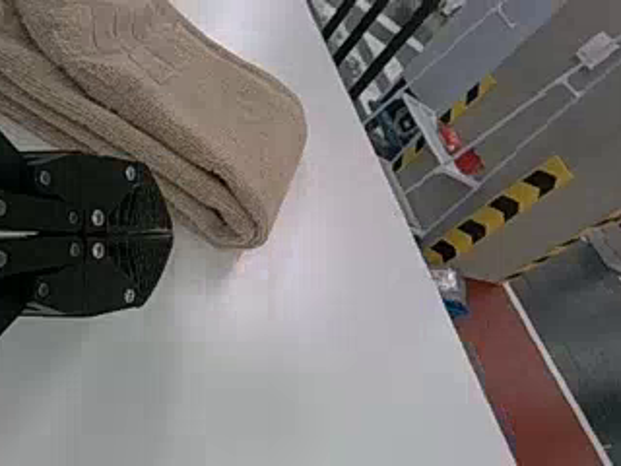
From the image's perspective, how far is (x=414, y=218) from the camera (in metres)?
2.29

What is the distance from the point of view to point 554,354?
275.8cm

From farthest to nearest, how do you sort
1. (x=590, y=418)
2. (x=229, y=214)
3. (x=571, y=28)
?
(x=590, y=418), (x=571, y=28), (x=229, y=214)

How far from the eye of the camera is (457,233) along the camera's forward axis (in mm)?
2137

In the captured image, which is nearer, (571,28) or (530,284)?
(571,28)

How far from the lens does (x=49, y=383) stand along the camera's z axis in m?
0.17

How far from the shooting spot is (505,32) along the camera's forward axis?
2.14 m

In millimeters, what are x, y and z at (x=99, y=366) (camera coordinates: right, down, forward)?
(-94, 59, 188)

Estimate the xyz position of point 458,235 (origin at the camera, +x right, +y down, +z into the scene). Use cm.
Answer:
(75.5, 1.4, 213.5)

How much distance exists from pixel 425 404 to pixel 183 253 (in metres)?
0.20

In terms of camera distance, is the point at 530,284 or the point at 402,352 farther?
the point at 530,284

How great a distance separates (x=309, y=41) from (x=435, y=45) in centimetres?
222.7

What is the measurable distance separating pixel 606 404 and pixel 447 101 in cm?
226.9

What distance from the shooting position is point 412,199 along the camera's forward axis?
232.4cm

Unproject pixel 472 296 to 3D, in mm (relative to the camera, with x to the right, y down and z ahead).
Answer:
(959, 373, 2482)

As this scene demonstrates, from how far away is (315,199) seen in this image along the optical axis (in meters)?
0.38

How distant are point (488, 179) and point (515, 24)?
81.7cm

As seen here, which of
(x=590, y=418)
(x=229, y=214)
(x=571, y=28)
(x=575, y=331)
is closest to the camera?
(x=229, y=214)

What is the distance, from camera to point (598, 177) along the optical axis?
191.3 centimetres

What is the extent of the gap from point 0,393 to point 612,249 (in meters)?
7.41

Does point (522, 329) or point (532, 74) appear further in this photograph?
point (522, 329)

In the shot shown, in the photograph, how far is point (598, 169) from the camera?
1865mm

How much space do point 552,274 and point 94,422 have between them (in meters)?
4.24
